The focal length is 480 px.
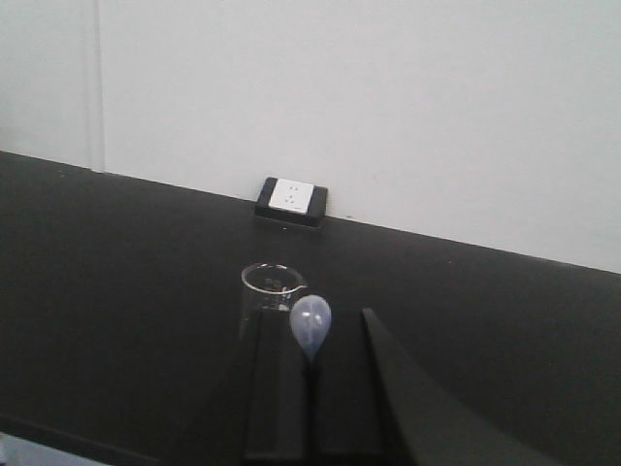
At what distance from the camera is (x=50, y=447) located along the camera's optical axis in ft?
1.52

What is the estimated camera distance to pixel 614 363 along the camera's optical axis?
713 mm

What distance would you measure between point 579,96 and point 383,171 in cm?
41.2

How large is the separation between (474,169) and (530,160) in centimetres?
11.1

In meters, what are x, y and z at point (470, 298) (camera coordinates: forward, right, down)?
(0.838, 0.280, 0.139)

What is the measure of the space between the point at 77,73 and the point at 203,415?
124.5cm

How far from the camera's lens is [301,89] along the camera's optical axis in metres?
1.05

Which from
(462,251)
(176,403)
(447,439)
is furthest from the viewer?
(462,251)

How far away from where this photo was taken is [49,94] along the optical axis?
46.15 inches

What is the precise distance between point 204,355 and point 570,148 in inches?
32.95

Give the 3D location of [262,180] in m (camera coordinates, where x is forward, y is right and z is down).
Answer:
(1.142, -0.113, -0.094)

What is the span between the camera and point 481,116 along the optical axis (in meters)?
1.00

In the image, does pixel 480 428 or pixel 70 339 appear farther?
pixel 70 339

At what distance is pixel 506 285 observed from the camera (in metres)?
0.91

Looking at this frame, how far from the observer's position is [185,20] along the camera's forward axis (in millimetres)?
1052

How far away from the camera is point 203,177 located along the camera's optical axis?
116.8 centimetres

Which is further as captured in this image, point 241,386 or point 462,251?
point 462,251

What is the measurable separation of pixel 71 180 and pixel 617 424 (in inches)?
44.41

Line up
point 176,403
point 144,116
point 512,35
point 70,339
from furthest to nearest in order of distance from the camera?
point 144,116
point 512,35
point 70,339
point 176,403

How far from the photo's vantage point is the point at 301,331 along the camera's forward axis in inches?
4.20

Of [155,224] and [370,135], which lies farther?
[370,135]

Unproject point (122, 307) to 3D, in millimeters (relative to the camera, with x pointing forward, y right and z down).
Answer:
(668, -259, 122)

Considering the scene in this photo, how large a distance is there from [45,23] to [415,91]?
2.832 feet
